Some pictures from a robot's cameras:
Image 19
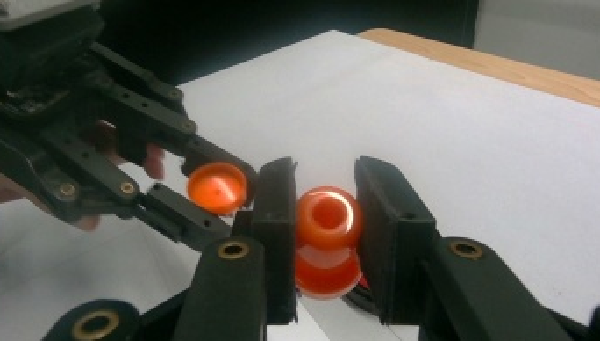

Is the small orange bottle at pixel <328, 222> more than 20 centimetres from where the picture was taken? no
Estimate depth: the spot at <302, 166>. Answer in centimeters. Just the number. 33.7
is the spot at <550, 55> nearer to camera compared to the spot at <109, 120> no
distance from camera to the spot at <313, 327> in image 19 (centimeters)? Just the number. 21.4
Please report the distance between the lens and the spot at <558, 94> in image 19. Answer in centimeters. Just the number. 40.8
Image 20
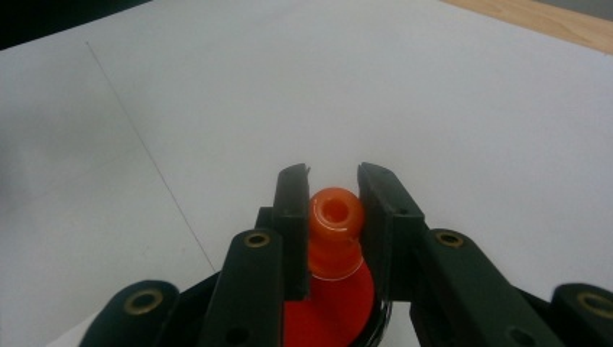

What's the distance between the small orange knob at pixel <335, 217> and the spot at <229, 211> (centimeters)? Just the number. 9.2
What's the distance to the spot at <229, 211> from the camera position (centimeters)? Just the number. 17.1
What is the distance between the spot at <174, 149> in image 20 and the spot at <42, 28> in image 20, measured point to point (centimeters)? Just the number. 29.9
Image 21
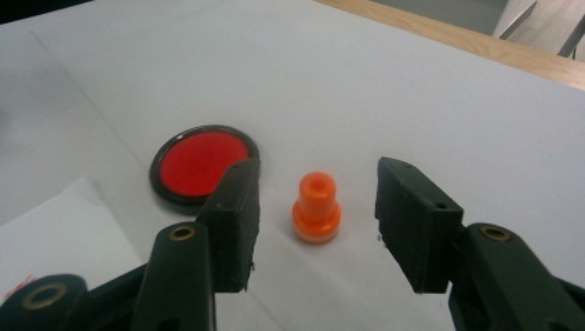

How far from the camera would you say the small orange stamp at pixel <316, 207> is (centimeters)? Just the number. 14.6
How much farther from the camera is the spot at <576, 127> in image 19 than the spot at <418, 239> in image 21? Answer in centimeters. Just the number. 25.7
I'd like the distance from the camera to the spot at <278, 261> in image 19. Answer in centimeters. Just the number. 7.5
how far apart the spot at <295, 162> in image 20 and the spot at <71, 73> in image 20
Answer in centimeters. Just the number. 24.4
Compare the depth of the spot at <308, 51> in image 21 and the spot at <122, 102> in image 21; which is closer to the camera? spot at <122, 102> in image 21
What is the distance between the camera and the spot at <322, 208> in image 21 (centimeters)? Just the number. 14.6
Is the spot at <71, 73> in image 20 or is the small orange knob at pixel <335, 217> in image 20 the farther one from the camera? spot at <71, 73> in image 20
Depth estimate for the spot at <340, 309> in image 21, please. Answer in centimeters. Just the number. 13.9
